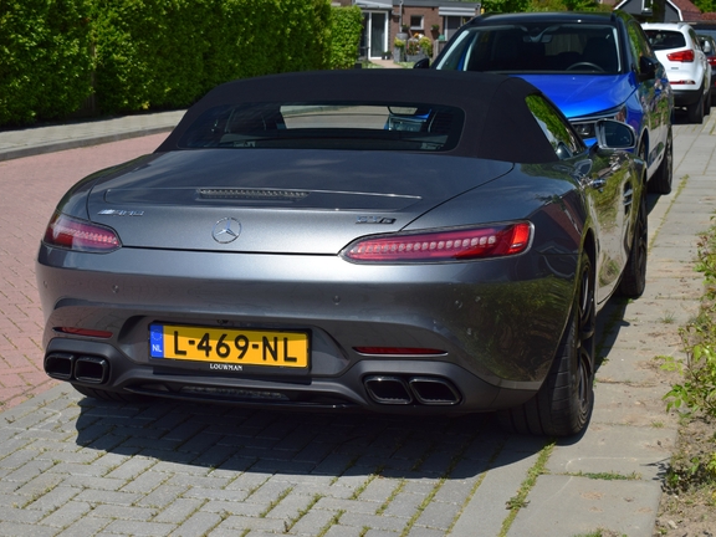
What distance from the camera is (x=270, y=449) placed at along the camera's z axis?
181 inches

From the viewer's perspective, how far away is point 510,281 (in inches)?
158

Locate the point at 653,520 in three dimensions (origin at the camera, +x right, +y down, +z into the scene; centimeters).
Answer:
(98, 84, 382)

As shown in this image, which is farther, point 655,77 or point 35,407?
point 655,77

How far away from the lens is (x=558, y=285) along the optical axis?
4330mm

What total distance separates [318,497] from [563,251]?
4.31ft

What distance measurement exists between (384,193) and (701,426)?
5.69ft

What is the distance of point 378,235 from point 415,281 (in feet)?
0.65

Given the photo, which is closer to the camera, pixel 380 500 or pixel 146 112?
pixel 380 500

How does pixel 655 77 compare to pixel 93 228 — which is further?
pixel 655 77

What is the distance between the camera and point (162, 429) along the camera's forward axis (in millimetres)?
4842

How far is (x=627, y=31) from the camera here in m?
10.7

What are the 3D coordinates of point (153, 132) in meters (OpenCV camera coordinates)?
(-3.48, -2.31, 19.49)

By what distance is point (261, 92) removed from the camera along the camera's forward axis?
209 inches

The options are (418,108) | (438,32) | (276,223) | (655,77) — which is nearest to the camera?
(276,223)

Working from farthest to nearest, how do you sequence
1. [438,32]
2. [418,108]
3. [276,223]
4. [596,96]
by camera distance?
[438,32]
[596,96]
[418,108]
[276,223]

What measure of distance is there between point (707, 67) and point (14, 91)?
12.6 metres

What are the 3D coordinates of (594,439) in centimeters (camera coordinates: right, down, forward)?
(96, 69, 466)

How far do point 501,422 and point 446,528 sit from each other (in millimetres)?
923

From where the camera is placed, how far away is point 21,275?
797cm

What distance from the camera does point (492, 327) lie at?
4018 millimetres

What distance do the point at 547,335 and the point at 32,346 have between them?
3.14m

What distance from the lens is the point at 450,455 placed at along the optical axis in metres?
4.53
